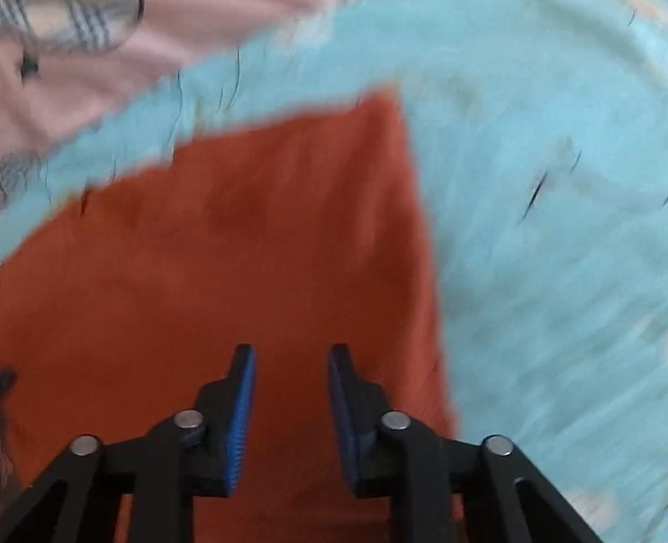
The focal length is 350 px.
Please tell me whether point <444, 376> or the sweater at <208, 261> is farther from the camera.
The farther one is the sweater at <208, 261>.

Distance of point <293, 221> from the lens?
Close to 17.5 centimeters.

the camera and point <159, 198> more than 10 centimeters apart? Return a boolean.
true

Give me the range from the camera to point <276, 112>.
I'd say 23.9 centimeters.

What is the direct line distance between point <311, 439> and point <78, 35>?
Looks like 40.6 centimeters.

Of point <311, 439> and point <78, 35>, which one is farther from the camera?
The more distant is point <78, 35>.

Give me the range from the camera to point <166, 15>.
Point <166, 15> sits about 24.0 centimeters away.

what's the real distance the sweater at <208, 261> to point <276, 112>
~12.5 centimeters

